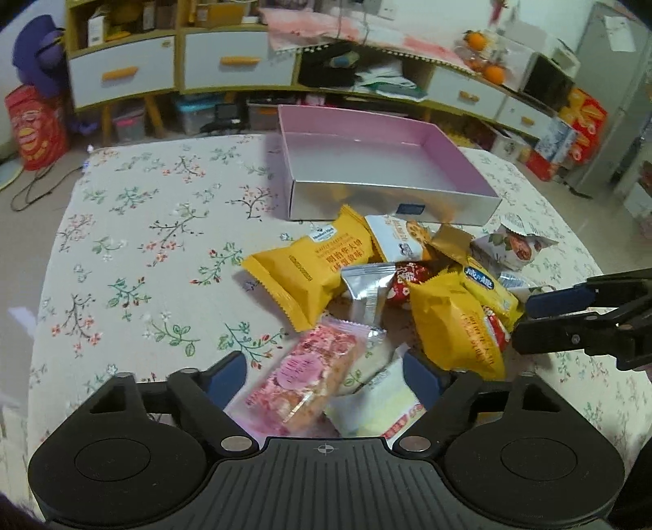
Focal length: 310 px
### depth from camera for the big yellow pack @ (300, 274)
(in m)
Roughly 0.210 m.

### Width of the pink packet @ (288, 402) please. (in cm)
Roughly 3.7 cm.

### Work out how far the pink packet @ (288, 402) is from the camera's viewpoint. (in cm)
Roughly 15.4 cm.

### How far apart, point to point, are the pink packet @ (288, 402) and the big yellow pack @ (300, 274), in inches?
Roughly 3.5 in.

